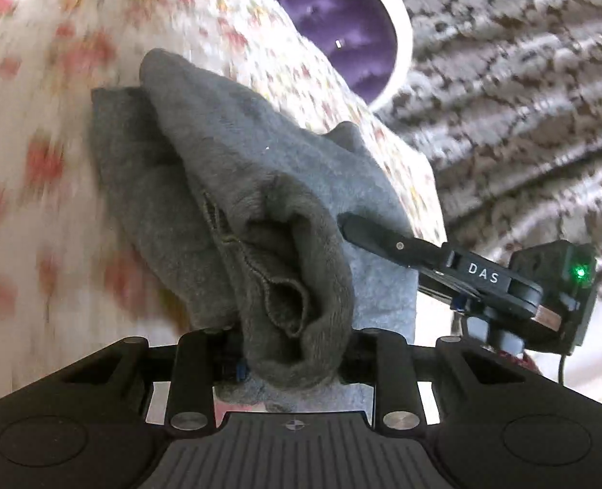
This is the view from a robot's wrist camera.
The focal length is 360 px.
the depth at the point at (586, 137) in inches? A rough figure will do. 26 inches.
the depth at the point at (104, 221) in inches? A rough figure will do. 6 inches.
the depth at the point at (127, 219) in inches? A rough figure will do. 6 inches.
the depth at the point at (238, 39) in inches? A rough figure will do. 13 inches.
the depth at the point at (447, 376) in inches? A rough figure will do. 3 inches.
